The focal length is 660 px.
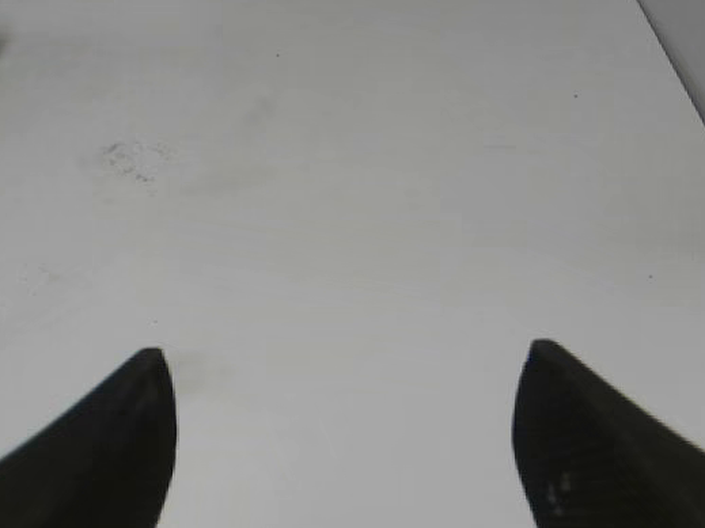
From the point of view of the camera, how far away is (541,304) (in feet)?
1.302

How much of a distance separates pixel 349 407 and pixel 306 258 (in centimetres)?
10.5

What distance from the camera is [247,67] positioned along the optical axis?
0.534 metres

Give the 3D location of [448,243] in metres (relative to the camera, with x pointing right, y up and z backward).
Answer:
(0.062, 0.013, -0.425)

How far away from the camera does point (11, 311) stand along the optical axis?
0.397 meters

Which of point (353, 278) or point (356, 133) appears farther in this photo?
point (356, 133)

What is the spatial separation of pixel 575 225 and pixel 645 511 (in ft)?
1.232

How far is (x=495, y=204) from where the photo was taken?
445 millimetres

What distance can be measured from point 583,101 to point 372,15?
194 mm

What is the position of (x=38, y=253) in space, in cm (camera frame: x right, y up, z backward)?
(-19.7, 0.7, -42.3)

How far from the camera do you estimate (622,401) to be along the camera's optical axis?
3.88 inches

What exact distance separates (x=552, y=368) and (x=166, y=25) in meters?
0.546

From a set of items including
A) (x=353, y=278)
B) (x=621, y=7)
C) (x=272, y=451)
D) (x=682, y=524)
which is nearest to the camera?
(x=682, y=524)

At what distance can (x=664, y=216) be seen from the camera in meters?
0.437

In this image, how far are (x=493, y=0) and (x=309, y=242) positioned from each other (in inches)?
12.17

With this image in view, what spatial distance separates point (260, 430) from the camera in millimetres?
351

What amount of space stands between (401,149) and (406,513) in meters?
0.253

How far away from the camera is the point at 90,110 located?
0.505m

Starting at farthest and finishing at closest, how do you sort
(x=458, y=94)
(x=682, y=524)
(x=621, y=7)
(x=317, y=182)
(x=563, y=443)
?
(x=621, y=7)
(x=458, y=94)
(x=317, y=182)
(x=563, y=443)
(x=682, y=524)

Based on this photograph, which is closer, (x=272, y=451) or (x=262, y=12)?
(x=272, y=451)

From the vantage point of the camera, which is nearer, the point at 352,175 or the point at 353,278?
the point at 353,278

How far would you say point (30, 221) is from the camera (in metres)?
0.438

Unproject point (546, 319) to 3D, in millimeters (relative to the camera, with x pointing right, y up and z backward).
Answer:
(114, -33, -390)
